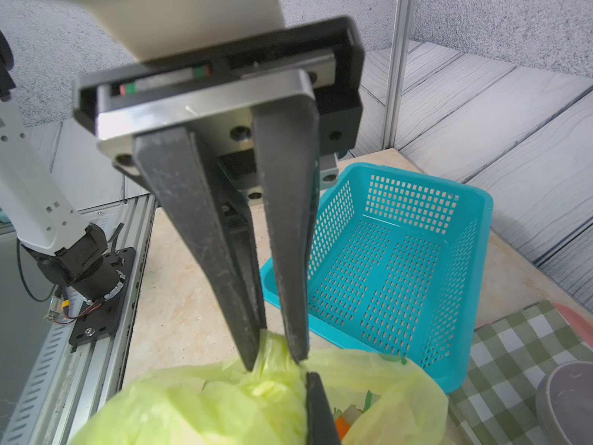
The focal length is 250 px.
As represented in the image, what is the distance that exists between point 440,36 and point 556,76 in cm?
26.7

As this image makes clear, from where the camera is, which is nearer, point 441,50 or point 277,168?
point 277,168

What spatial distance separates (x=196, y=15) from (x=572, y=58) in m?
0.54

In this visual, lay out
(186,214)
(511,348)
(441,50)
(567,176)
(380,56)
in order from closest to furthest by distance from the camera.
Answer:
(186,214)
(511,348)
(567,176)
(441,50)
(380,56)

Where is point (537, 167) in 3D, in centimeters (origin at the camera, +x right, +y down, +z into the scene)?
(41.2, -8.7, 41.1)

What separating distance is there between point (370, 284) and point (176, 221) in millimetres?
395

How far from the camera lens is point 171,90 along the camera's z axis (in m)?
0.08

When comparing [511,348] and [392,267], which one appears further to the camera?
[392,267]

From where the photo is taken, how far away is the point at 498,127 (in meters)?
0.47

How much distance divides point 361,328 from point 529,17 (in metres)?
0.53

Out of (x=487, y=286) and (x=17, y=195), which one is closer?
(x=17, y=195)

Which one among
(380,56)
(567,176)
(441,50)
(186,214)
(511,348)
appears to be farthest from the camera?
(380,56)

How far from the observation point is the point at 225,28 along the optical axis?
0.09m

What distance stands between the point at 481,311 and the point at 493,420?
14.2 centimetres

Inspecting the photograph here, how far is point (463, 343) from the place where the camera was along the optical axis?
238 millimetres

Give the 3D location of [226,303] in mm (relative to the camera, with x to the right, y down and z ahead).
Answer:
(-22, 25, 81)

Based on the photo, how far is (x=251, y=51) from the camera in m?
0.09

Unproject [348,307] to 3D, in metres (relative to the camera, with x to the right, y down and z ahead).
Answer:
(0.087, 0.131, 0.399)

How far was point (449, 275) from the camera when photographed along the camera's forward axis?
14.93 inches

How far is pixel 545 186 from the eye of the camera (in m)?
0.40

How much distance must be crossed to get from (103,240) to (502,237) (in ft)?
2.43

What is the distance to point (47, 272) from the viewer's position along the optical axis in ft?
1.33

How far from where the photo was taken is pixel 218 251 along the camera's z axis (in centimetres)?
7.9
